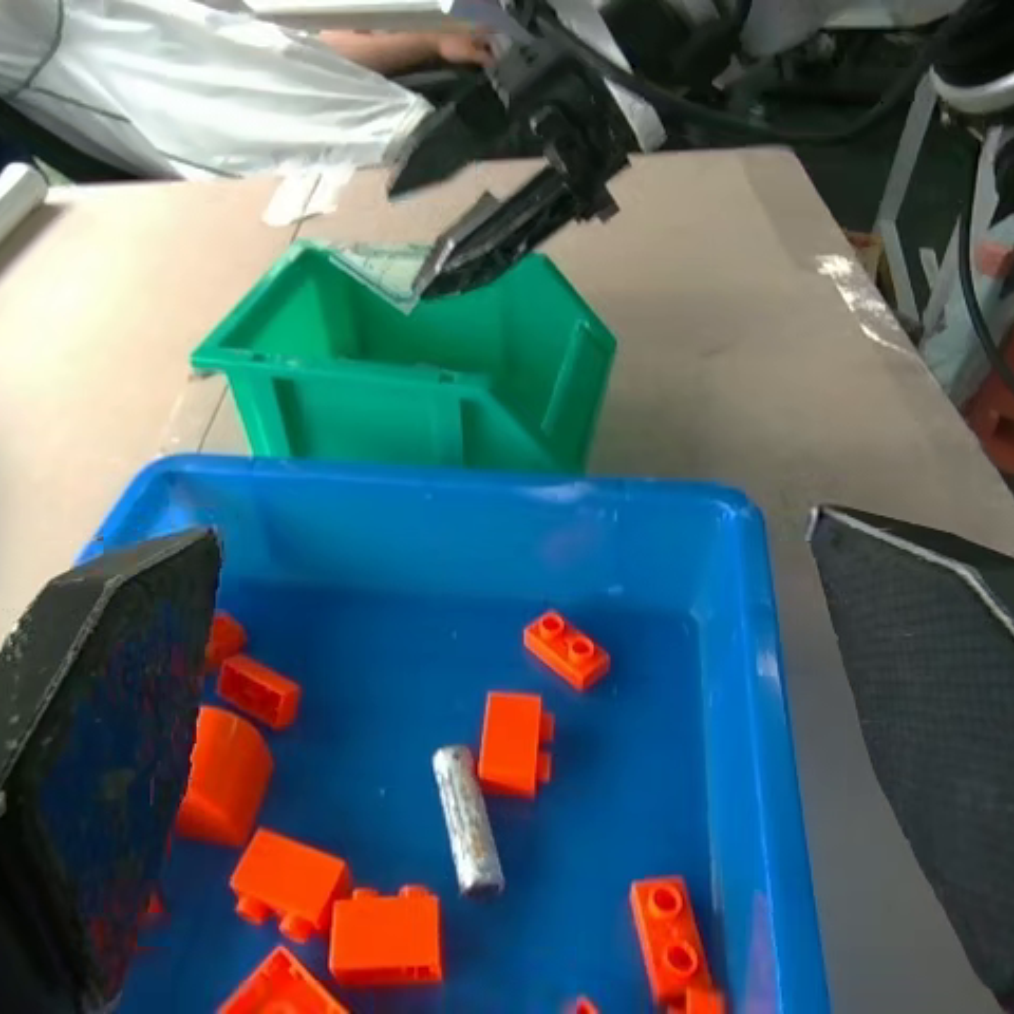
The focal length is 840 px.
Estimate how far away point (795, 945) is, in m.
0.182
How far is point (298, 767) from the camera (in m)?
0.283
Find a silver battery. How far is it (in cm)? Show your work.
Location: (453, 765)
Edges: (447, 746), (485, 896)
Apparent span = √((485 − 447)² + (896 − 746)²) = 155 px
Actual span ≈ 4.6 cm
Distance = focal length × actual span ÷ apparent span = 840 × 4.6 ÷ 155 = 24.9 cm
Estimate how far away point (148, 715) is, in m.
0.076
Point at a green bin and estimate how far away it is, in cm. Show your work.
Location: (472, 353)
Edges: (202, 343), (609, 367)
Apparent span = √((609 − 202)² + (367 − 343)²) = 408 px
Actual span ≈ 18.8 cm
Distance = focal length × actual span ÷ apparent span = 840 × 18.8 ÷ 408 = 38.7 cm
